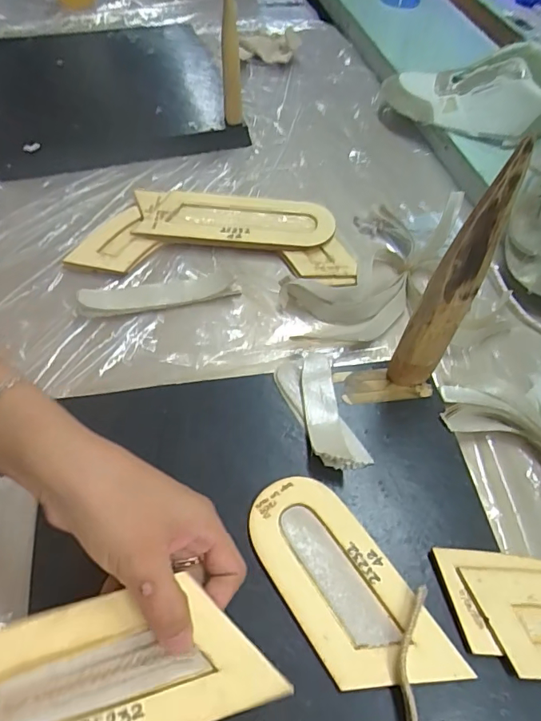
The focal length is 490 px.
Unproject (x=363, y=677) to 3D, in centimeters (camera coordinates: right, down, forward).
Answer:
(5.4, 18.4, 28.3)

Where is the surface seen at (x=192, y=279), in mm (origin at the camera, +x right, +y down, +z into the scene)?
(-77, -79, 487)

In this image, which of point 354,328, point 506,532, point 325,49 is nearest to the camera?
point 506,532

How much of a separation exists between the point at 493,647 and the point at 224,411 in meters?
0.236

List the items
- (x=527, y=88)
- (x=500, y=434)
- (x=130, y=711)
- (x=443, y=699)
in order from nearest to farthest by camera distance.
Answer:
1. (x=130, y=711)
2. (x=443, y=699)
3. (x=500, y=434)
4. (x=527, y=88)

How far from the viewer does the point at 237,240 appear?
51.0cm

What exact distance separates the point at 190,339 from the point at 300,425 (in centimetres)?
13.5

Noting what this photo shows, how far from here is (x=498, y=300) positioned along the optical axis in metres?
0.487

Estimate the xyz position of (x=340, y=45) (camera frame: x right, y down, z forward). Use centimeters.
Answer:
(11.2, -50.0, 78.5)

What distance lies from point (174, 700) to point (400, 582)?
150 mm

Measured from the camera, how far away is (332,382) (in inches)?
15.36

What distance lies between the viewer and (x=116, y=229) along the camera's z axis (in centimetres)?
51.6

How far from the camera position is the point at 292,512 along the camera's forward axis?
0.338 metres

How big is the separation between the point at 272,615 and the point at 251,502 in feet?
0.235

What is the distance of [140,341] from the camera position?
1.457 ft

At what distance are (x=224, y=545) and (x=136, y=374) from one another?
198 mm

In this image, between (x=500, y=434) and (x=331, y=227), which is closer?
(x=500, y=434)

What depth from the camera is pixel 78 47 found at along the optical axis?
74.3cm

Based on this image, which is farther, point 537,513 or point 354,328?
point 354,328

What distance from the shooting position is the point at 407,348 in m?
0.365

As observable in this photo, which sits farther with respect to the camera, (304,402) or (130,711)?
(304,402)

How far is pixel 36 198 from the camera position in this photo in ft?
1.802

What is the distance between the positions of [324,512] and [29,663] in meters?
0.187
